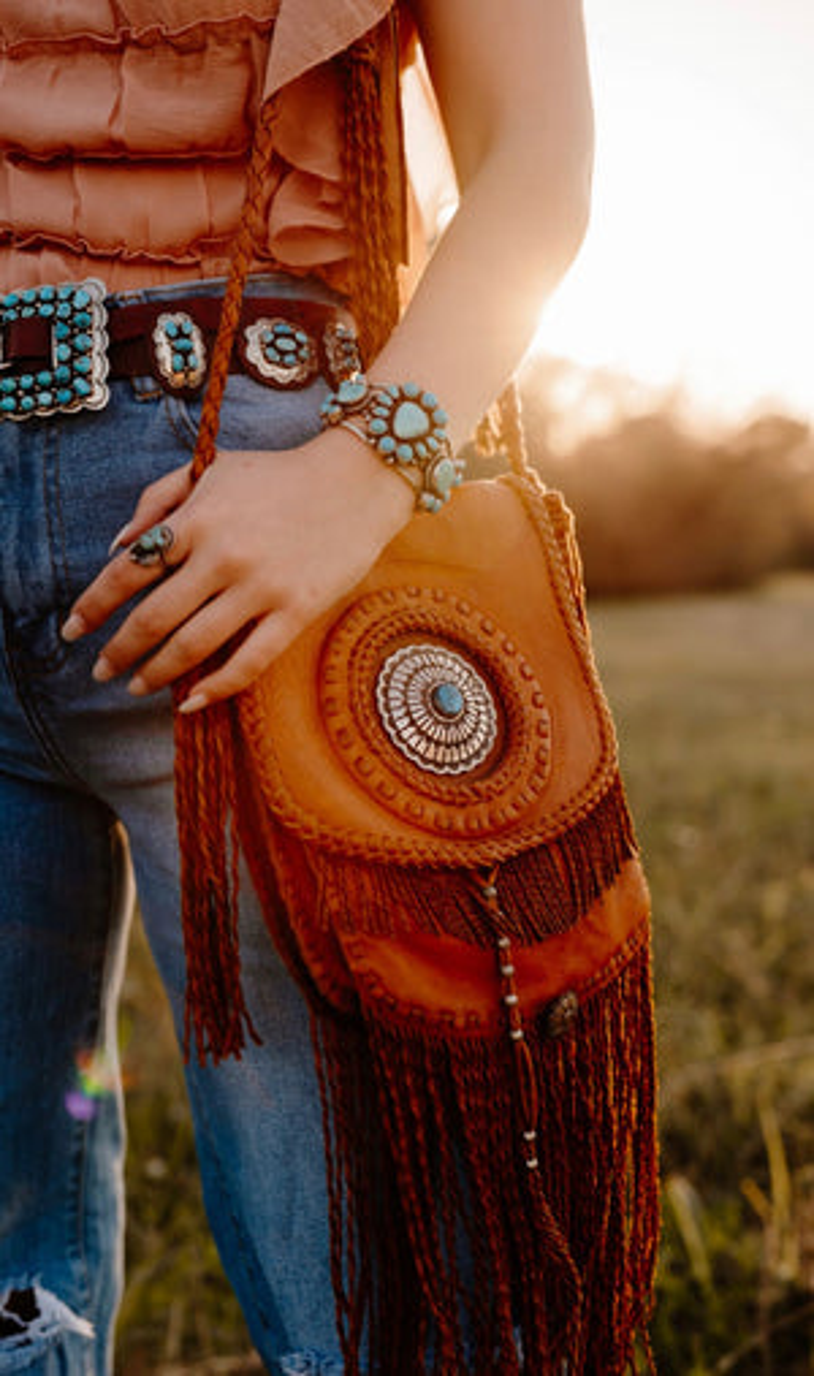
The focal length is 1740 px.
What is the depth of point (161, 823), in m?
0.85
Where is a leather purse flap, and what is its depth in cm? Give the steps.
Position in the image: (440, 693)
Endpoints: (321, 845), (571, 522)
Span in the image = √((571 − 321)² + (845 − 522)²) = 408 px
Physical span ≈ 19.5 cm
Depth = focal length × physical span / span in the image = 1740 × 19.5 / 408 = 83.2 cm
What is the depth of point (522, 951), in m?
0.81
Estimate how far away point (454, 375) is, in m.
0.81
